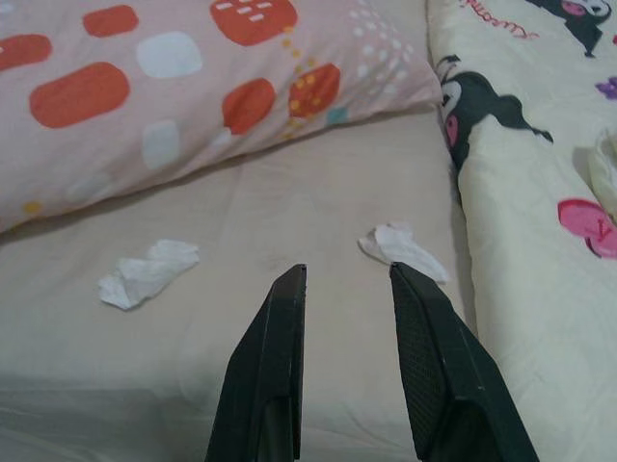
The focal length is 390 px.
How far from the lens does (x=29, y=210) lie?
303 millimetres

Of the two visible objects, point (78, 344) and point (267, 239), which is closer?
point (78, 344)

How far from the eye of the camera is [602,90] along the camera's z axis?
1.853 feet

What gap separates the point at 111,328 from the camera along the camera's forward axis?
0.309 metres

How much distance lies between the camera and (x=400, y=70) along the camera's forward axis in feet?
1.561

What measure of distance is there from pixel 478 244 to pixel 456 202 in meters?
0.080

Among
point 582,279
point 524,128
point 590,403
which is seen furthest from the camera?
point 524,128

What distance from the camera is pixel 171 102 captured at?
0.336 m

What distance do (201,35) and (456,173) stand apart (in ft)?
1.050

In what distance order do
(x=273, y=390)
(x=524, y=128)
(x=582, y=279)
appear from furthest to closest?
(x=524, y=128), (x=582, y=279), (x=273, y=390)

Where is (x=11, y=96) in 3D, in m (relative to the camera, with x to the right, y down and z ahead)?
(-0.226, -0.098, 0.291)

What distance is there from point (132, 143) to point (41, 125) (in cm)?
6.4

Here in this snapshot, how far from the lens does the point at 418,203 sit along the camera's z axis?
437mm

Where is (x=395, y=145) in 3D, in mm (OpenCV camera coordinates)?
(108, -102, 489)

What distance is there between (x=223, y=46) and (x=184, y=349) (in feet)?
0.896

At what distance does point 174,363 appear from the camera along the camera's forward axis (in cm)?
30.3

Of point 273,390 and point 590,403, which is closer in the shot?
point 273,390

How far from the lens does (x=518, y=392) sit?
29.6cm

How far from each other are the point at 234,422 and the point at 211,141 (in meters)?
0.340

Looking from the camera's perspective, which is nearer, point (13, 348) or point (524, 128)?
point (13, 348)

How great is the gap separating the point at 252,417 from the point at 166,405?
0.917 feet

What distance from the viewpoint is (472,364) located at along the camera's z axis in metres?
0.070

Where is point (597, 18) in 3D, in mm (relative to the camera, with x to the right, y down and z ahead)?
(510, -370, 690)
